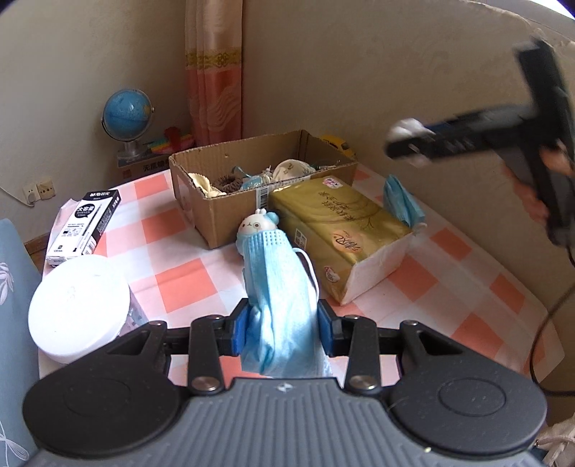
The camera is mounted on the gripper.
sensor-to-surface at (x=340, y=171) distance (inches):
13.6
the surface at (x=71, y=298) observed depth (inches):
6.1
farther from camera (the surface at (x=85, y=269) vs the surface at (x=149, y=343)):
surface at (x=85, y=269)
